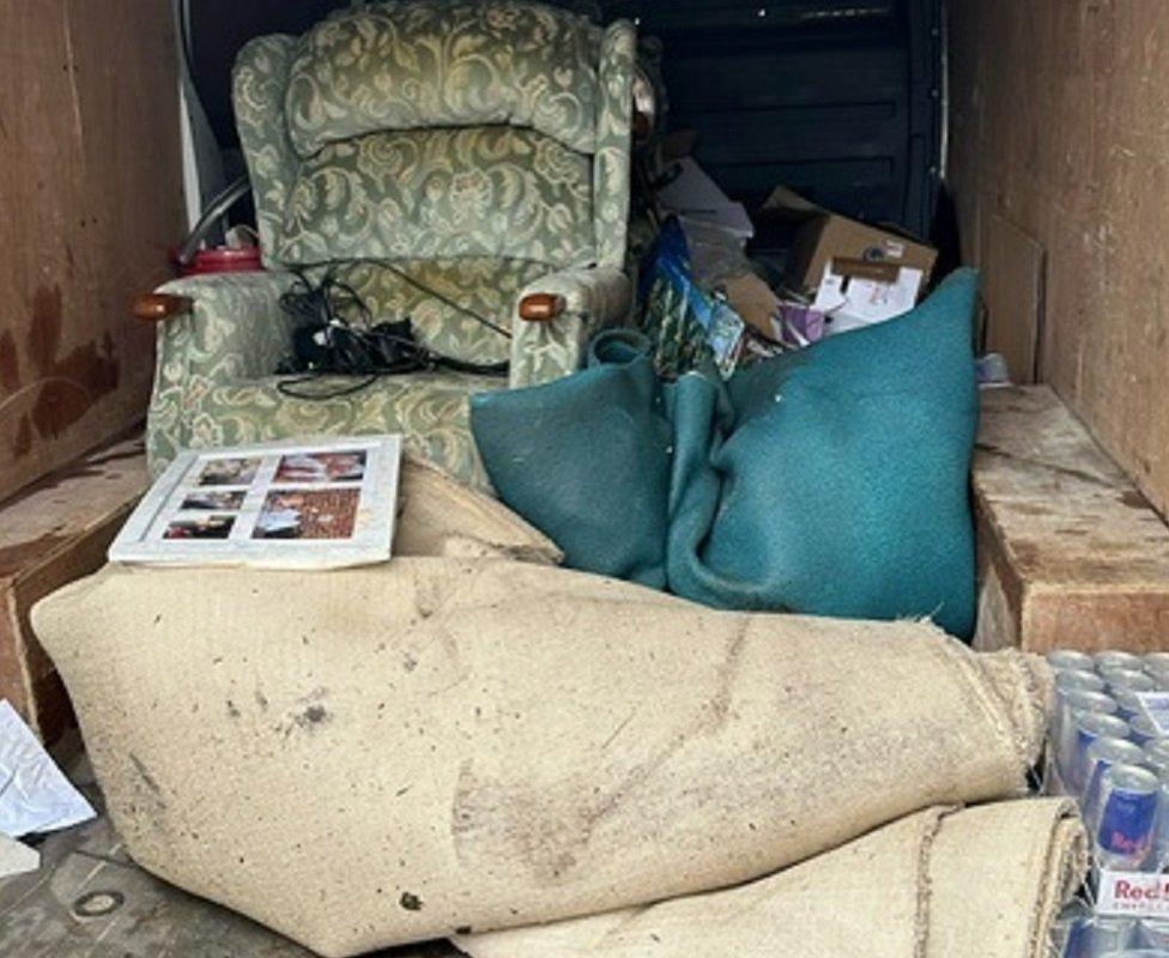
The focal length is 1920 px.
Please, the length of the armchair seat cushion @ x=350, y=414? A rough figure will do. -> around 0.5 m
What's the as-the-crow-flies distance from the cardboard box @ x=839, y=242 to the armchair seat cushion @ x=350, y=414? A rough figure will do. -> around 1.6 m
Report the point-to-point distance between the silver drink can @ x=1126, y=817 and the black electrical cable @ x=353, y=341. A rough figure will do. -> around 1.8 m
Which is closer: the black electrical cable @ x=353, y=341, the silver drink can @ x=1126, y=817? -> the silver drink can
